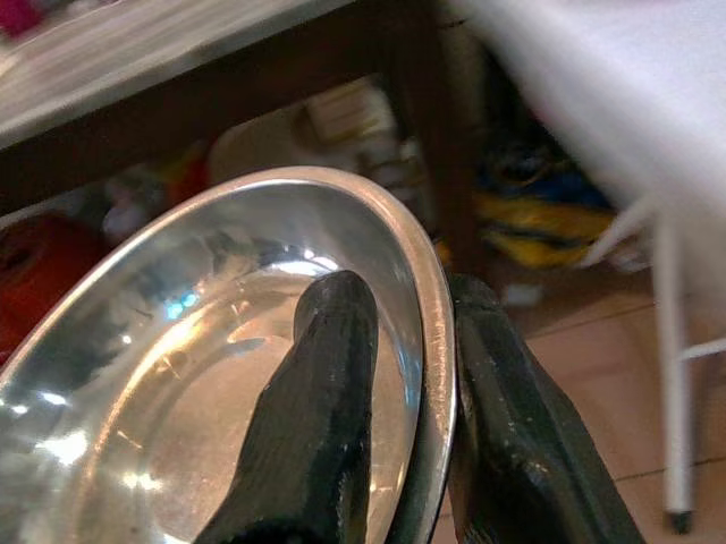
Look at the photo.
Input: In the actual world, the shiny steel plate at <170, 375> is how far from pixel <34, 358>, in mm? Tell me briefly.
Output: About 46 mm, straight-line.
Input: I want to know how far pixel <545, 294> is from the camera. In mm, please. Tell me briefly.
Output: 919 mm.
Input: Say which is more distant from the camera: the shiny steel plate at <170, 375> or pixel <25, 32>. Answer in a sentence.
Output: Pixel <25, 32> is further.
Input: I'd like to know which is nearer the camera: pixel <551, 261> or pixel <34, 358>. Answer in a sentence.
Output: Pixel <34, 358> is nearer.
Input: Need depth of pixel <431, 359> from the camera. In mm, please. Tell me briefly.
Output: Depth: 74 mm.
